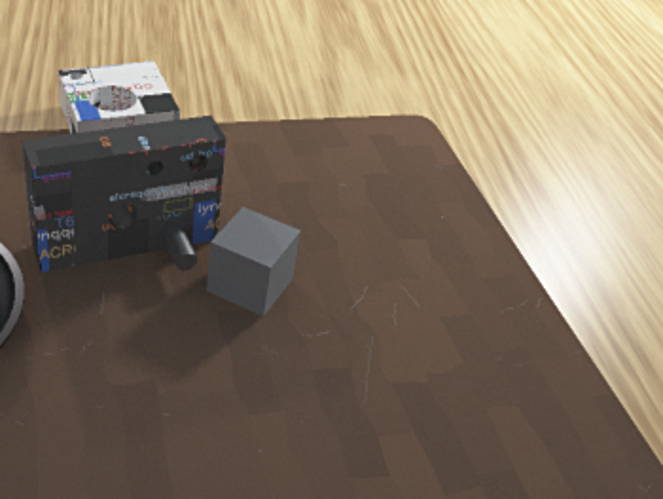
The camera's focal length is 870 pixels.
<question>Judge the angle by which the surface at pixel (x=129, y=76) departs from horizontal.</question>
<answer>approximately 1 degree</answer>
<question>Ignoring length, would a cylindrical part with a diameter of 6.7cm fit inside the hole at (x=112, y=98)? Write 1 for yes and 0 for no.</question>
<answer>0</answer>
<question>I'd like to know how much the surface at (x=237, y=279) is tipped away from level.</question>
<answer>approximately 90 degrees</answer>
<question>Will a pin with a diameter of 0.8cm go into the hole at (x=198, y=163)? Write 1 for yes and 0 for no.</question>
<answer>1</answer>
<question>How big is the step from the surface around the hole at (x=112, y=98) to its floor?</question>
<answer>approximately 1.5cm</answer>
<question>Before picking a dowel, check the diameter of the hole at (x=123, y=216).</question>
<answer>approximately 1.8cm</answer>
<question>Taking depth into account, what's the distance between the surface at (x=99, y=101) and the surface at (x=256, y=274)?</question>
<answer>approximately 21.7cm</answer>
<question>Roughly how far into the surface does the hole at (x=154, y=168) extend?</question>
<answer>approximately 0.8cm</answer>
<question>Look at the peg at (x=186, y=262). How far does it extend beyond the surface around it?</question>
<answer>approximately 3.1cm</answer>
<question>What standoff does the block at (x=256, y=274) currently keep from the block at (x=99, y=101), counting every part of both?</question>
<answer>approximately 12.5cm</answer>
